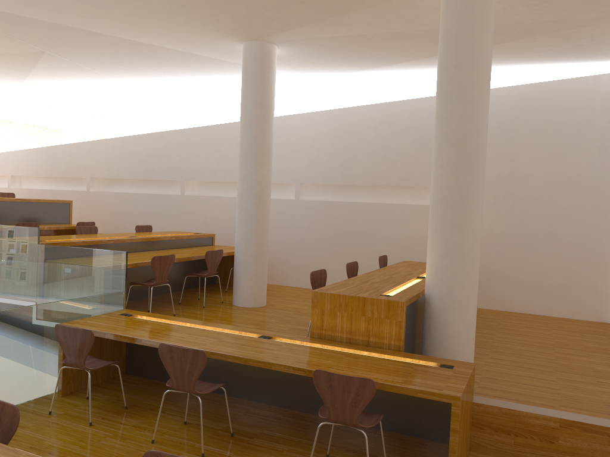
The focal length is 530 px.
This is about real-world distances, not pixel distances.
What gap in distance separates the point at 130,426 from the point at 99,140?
7323 millimetres

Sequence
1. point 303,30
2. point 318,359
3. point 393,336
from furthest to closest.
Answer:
point 303,30, point 393,336, point 318,359

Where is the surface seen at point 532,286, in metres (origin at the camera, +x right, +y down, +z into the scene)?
(2.99, 0.76, 6.95)

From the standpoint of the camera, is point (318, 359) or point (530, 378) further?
point (530, 378)

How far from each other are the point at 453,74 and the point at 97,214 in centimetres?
778

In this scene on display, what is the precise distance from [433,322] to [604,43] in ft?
12.5

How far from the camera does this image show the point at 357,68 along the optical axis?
730cm

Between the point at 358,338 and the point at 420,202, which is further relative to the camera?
the point at 420,202

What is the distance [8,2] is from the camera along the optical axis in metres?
6.02

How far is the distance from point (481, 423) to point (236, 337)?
1.90 metres

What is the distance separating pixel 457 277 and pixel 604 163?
3665 mm

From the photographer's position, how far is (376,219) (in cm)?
780

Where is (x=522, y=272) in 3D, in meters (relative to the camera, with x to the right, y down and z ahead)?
(2.88, 0.59, 7.00)

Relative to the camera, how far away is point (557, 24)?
5200mm

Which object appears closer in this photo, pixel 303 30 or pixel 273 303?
pixel 303 30

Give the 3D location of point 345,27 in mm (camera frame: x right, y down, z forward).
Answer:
(433, -2165, 5689)

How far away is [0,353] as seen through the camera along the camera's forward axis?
398cm

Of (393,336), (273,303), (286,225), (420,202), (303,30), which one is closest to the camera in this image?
(393,336)

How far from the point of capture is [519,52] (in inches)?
244

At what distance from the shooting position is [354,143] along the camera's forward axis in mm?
7903

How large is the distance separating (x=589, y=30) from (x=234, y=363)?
4.75 meters

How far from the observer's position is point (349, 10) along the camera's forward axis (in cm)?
513

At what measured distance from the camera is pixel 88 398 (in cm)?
431
